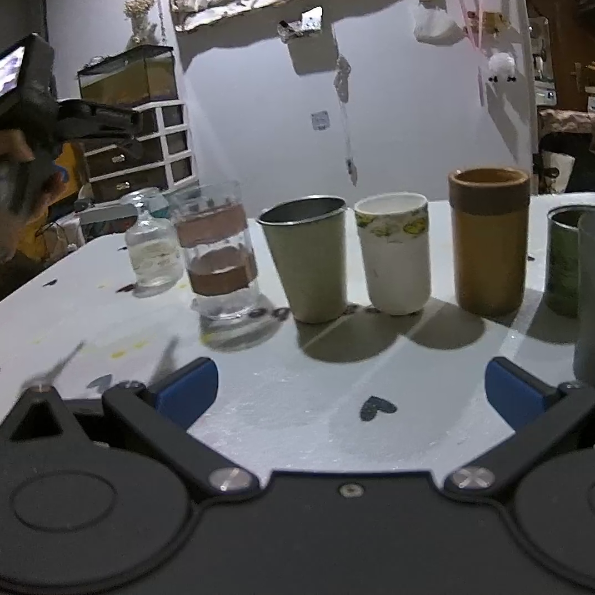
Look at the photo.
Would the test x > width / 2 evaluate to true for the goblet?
no
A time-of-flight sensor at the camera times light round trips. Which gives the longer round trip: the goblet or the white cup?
the goblet
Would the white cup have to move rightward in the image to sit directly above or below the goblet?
no
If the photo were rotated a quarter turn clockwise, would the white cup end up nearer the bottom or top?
bottom
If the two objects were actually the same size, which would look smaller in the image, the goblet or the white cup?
the goblet
